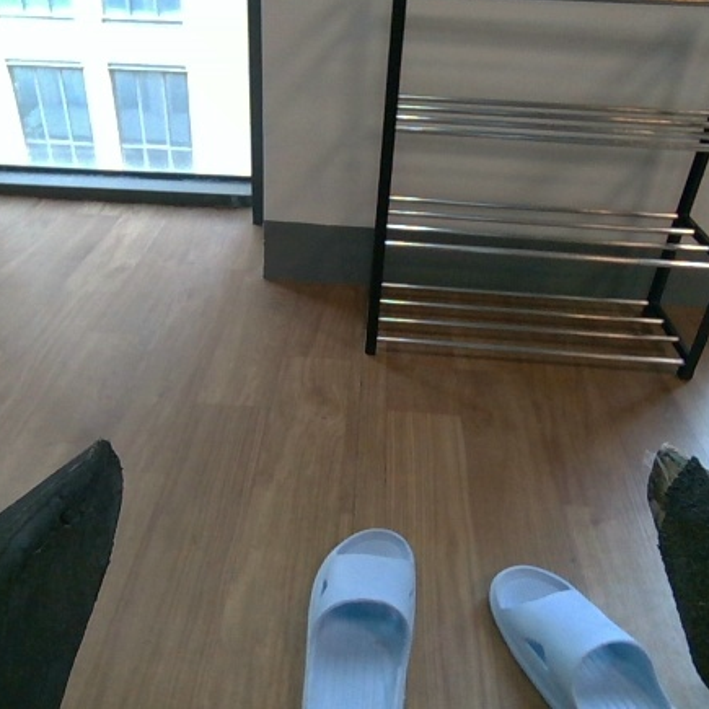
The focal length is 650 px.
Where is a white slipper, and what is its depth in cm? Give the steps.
Location: (362, 598)
Edges: (308, 616), (412, 623)
Apparent span = √((412 - 308)² + (623 - 616)²) = 104 px
Real span ≈ 9.4 cm
Distance from the camera = focal length · real span / apparent span = 650 · 9.4 / 104 = 58.8 cm
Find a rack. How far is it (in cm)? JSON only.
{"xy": [656, 243], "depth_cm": 105.3}
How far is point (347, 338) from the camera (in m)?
1.027
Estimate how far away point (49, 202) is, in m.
1.488
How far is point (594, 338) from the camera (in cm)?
102.7
